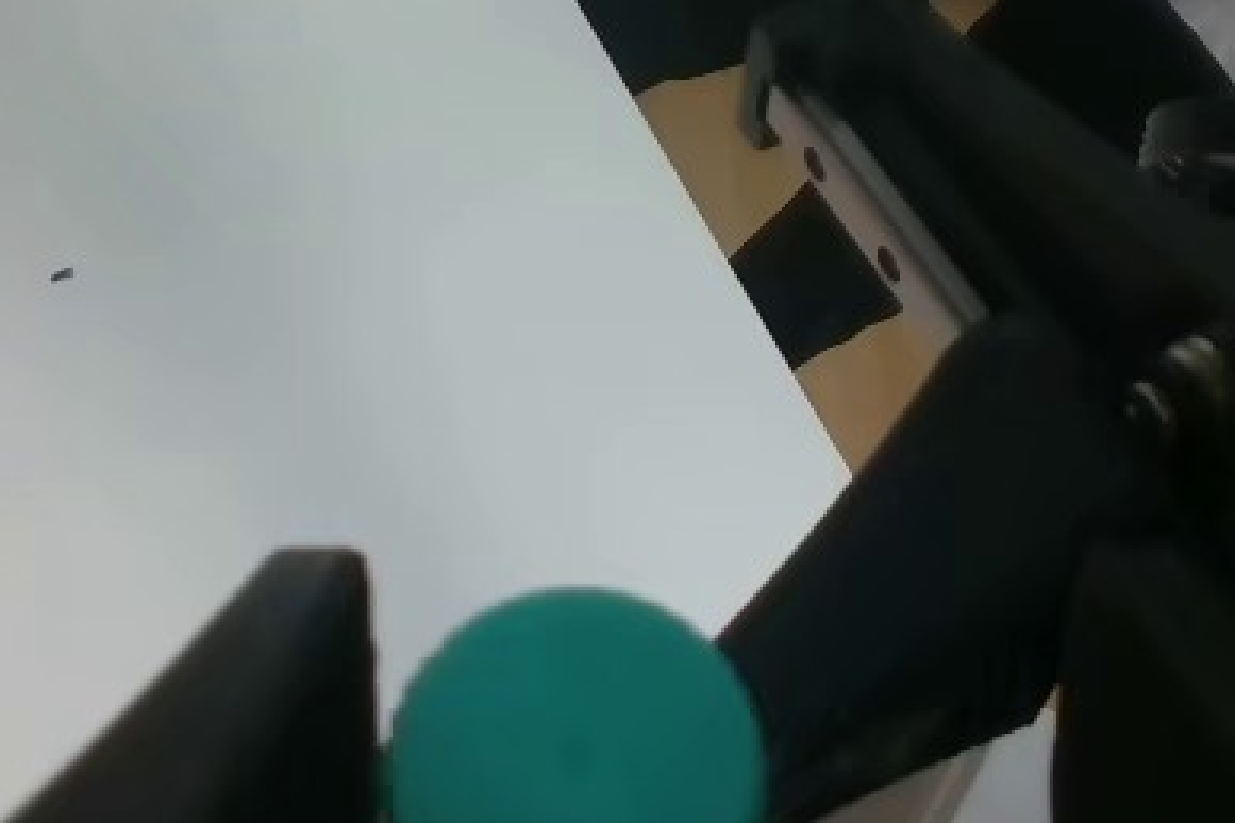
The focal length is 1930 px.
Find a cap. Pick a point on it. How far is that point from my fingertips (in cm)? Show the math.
Where the fingertips would meet: at (719, 681), depth ≈ 12.4 cm
Cap: at (576, 767), depth ≈ 10.1 cm
Forward = object depth - fingertip depth = 10.1 - 12.4 = -2.3 cm
Right of the fingertips ≈ -0.8 cm
Down from the fingertips ≈ -0.1 cm
Total distance = √(forward² + right² + down²) = √((-2.3)² + (-0.8)² + (-0.1)²) = 2.4 cm
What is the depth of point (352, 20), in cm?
57.2
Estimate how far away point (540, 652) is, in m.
0.10
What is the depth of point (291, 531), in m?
0.46
